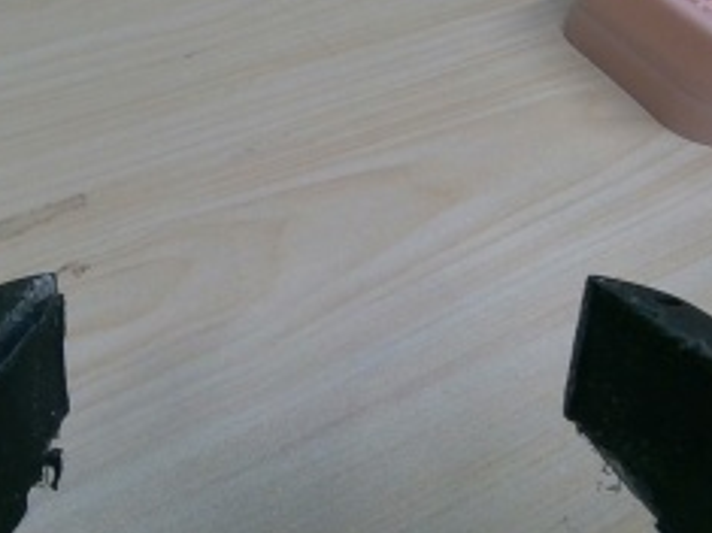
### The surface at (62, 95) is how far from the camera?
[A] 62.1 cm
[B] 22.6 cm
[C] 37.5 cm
B

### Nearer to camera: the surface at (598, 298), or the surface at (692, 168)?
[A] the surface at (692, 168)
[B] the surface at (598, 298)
B

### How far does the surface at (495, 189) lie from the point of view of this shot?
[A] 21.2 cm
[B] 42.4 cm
A

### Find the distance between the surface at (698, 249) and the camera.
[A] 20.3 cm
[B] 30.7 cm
A

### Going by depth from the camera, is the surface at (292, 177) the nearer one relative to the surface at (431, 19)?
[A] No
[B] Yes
B

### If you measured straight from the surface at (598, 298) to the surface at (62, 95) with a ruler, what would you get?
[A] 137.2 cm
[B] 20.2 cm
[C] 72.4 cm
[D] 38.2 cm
B

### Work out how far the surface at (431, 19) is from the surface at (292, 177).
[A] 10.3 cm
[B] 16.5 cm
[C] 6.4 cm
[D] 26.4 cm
A

